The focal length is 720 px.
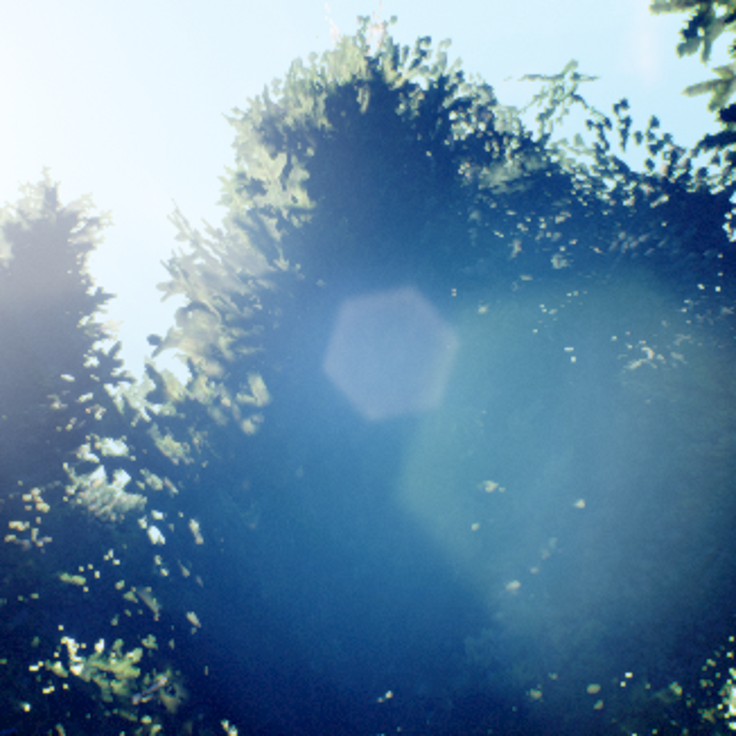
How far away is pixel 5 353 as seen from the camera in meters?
9.55

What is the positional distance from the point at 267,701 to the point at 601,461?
1339cm

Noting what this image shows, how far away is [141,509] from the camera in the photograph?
33.9 m

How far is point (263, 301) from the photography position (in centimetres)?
933

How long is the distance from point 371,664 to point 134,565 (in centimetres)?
278

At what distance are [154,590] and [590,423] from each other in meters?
15.7

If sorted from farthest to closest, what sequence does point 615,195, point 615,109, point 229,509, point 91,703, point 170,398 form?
point 615,195 → point 615,109 → point 170,398 → point 91,703 → point 229,509

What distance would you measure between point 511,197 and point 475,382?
19.7ft

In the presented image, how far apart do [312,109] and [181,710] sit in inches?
355

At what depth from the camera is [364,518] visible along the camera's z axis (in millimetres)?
7657

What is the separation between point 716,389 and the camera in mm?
5544

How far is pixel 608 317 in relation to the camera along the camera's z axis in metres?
22.3

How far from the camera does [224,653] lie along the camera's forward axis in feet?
23.0

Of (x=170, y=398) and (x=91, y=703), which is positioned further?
(x=170, y=398)

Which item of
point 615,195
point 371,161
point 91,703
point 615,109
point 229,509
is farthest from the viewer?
point 615,195

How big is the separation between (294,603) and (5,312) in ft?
19.2

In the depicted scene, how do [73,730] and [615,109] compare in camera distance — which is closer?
[73,730]

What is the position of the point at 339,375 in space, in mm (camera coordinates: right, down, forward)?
(-380, 52, 8730)

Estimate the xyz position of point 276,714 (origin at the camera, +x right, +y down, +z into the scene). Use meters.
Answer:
(-0.93, 3.28, 7.27)

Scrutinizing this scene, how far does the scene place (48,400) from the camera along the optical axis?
33.4 ft

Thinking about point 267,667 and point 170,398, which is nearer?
point 267,667

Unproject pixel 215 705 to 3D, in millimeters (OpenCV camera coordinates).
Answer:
(-1512, 3205, 7192)

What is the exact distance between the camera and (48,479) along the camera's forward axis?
30526 millimetres
